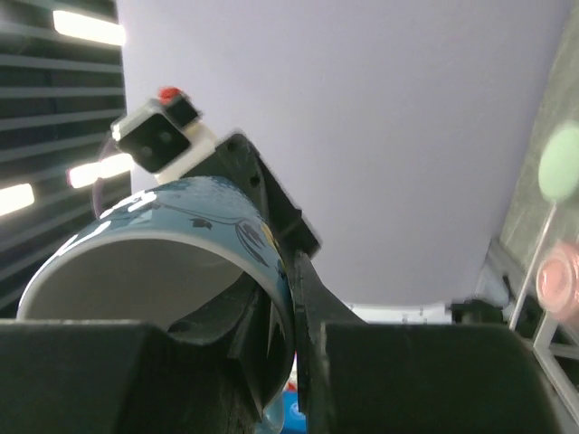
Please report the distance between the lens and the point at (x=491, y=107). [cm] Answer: Close to 68.3cm.
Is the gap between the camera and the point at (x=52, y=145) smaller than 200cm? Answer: no
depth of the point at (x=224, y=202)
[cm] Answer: That's 13.1cm.
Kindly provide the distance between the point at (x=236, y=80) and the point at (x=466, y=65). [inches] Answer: ~18.0in
